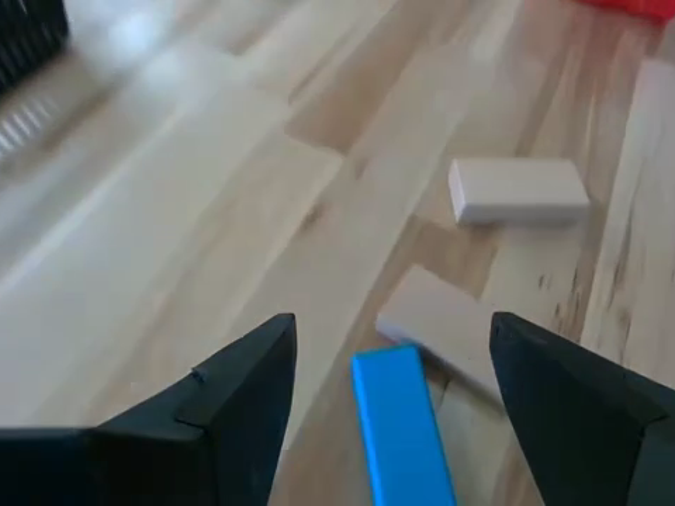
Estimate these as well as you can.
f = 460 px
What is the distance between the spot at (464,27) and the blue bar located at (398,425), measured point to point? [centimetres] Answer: ~27.0 centimetres
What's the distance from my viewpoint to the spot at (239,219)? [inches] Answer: ~8.5 inches
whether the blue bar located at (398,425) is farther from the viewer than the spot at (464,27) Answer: nope
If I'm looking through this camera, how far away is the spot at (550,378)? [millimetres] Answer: ~78 millimetres
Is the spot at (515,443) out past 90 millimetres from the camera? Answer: yep
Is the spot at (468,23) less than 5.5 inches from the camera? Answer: nope
